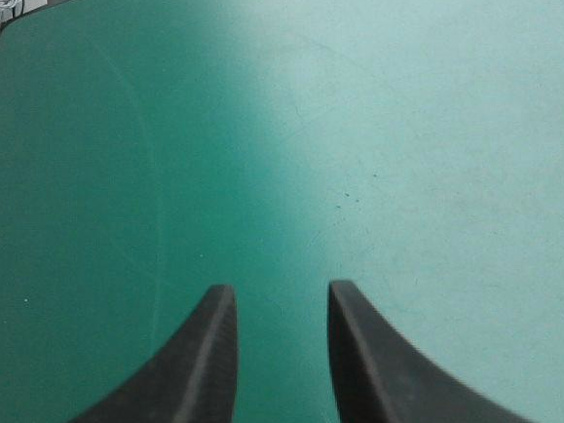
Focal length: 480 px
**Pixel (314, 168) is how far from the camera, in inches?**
about 16.9in

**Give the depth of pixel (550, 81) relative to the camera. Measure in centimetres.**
about 41.5cm

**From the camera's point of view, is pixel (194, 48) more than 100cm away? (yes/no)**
no

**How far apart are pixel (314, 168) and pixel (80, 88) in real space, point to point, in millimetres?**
about 309mm

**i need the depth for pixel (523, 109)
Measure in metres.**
about 0.408m

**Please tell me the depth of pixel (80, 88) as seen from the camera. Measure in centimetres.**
about 55.4cm

